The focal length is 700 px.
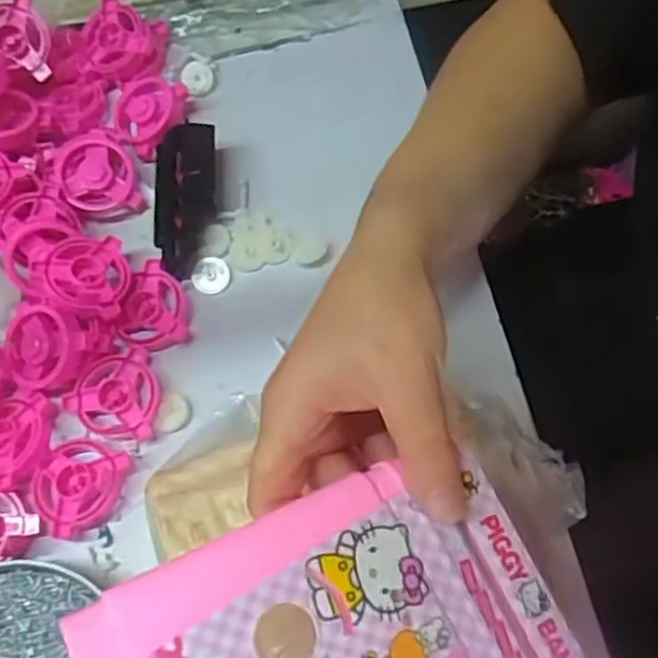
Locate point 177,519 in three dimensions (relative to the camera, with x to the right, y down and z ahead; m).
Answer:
(-0.079, 0.099, 0.365)

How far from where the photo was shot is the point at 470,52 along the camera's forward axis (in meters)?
0.378

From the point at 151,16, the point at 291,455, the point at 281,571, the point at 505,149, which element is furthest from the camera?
the point at 151,16

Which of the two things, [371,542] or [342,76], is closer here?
[371,542]

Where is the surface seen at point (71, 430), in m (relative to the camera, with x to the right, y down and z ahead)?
(-0.154, 0.060, 0.417)

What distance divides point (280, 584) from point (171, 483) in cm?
13.6

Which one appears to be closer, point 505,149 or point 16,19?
point 505,149

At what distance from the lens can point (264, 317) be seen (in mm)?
432

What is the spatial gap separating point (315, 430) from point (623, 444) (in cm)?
32.6

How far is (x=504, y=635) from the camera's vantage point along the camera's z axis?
0.254 meters

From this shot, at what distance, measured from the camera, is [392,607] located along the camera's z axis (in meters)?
0.247

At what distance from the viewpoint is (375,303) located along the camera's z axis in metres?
0.284

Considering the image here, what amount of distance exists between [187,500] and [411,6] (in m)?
0.409

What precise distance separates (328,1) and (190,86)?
11.9 cm

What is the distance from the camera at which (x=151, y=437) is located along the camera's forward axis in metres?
0.400

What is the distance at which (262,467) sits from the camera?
271 mm

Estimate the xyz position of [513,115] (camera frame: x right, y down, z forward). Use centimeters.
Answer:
(9.6, -11.1, 36.3)

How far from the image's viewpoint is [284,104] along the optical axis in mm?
495

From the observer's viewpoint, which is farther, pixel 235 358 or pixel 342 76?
pixel 342 76

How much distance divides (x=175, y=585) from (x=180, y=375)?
0.194 meters

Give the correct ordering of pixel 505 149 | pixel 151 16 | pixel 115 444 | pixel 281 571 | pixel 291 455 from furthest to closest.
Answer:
pixel 151 16 > pixel 115 444 > pixel 505 149 > pixel 291 455 > pixel 281 571

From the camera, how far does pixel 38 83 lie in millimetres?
465

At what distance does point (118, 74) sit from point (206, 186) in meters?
0.119
